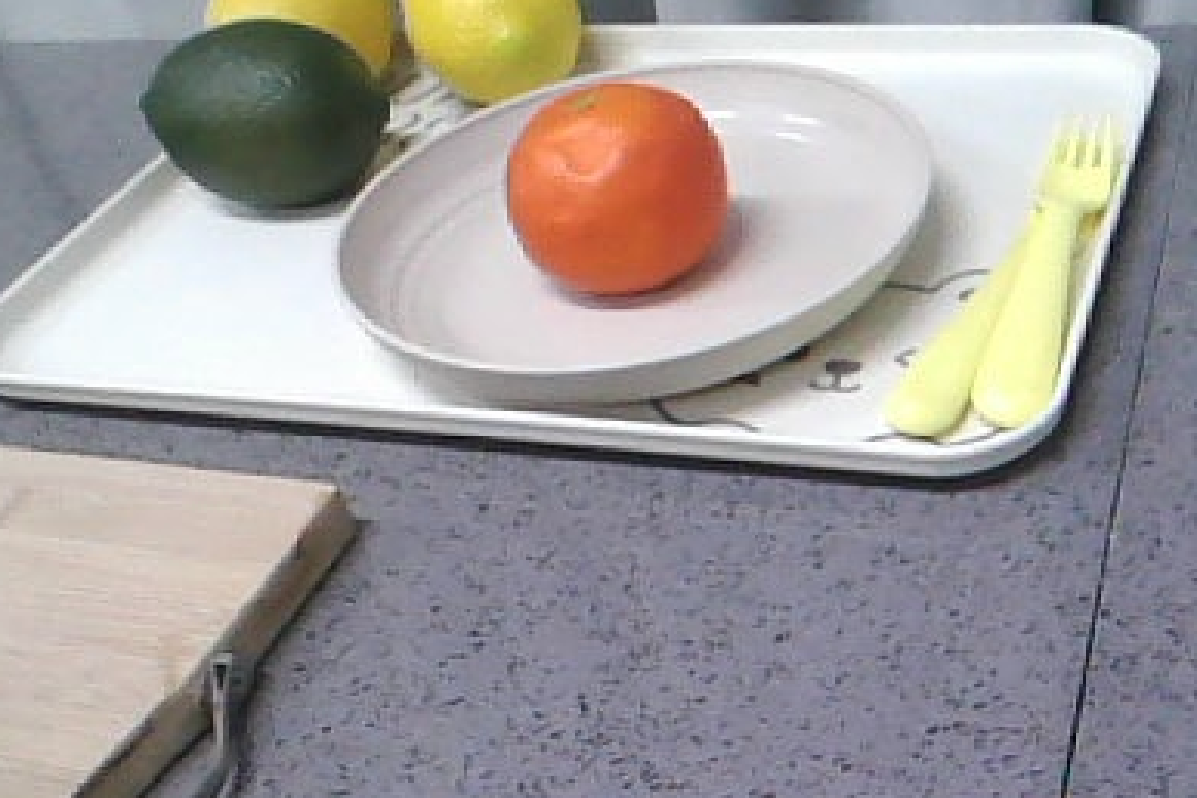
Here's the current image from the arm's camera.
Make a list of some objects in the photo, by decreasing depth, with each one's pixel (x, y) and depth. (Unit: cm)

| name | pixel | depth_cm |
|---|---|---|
| white plate | [830, 177] | 55.2 |
| orange fruit | [613, 187] | 46.6 |
| yellow plastic utensil | [932, 397] | 43.6 |
| yellow fork | [1016, 378] | 43.4 |

